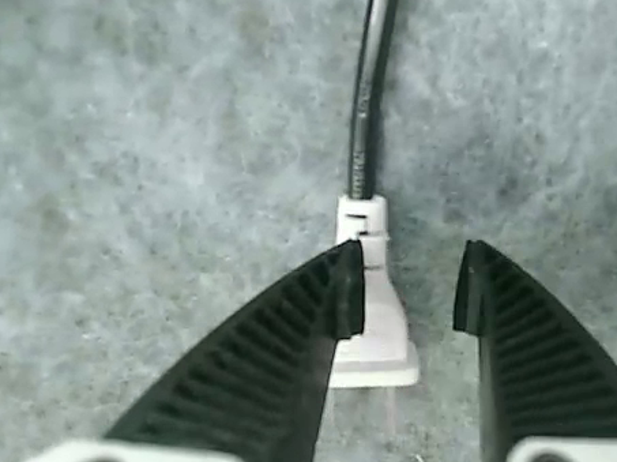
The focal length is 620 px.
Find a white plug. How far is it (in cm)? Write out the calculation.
Location: (380, 357)
Endpoints: (374, 196), (374, 386)
Size in the image = 386 - 196 = 190 px
True size ≈ 4.2 cm
Distance = focal length * true size / size in the image = 620 * 4.2 / 190 = 13.7 cm
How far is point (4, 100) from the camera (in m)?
0.124
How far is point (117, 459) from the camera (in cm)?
7.2
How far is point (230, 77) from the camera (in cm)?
12.4
